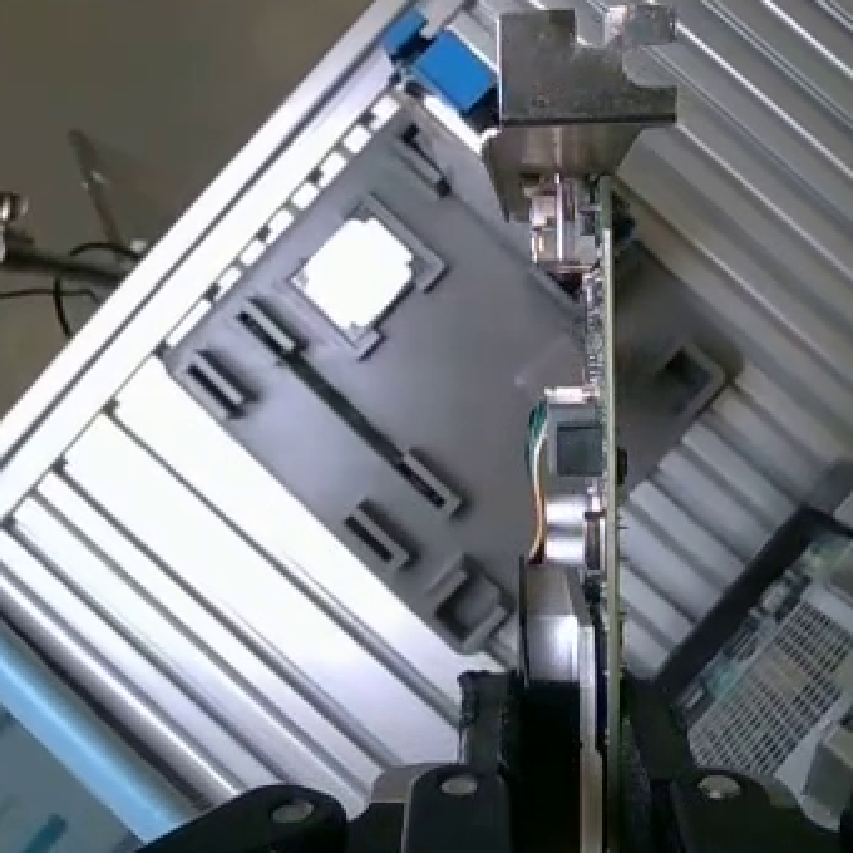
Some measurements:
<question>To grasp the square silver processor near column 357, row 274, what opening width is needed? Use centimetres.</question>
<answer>roughly 5.2 cm</answer>
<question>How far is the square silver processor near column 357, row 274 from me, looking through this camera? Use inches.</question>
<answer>Estimated at 19.2 in.</answer>
